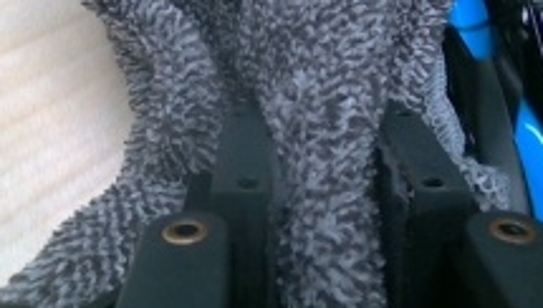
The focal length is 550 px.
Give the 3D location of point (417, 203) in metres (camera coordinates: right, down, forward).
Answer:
(0.018, 0.006, 0.069)

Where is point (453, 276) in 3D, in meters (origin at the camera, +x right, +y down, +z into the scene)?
(0.023, 0.015, 0.071)

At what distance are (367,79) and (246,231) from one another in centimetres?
2.9

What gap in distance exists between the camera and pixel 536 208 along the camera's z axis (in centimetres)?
10.2

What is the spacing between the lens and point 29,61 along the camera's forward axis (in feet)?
0.42

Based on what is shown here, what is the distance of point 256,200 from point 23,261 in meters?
0.07

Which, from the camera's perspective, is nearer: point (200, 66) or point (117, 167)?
point (200, 66)

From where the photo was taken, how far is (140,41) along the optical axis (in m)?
0.09

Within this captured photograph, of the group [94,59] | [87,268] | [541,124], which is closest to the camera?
[87,268]

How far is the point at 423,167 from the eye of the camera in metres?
0.07

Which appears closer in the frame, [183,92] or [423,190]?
[423,190]

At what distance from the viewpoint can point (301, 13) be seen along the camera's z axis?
0.08 meters

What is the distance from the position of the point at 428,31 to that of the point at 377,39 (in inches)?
0.81

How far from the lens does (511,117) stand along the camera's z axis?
10.8 centimetres

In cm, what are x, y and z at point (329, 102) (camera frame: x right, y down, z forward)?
(0.8, -0.7, 7.7)

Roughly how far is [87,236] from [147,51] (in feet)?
0.10

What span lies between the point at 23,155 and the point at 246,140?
0.07 metres

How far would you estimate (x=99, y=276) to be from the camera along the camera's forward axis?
0.09 meters

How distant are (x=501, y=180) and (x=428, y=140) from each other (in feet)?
0.09

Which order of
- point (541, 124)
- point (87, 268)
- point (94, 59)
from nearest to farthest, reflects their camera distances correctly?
point (87, 268) → point (541, 124) → point (94, 59)

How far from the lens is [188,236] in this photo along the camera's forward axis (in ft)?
0.22

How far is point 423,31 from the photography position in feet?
0.32

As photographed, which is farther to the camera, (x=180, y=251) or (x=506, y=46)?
(x=506, y=46)
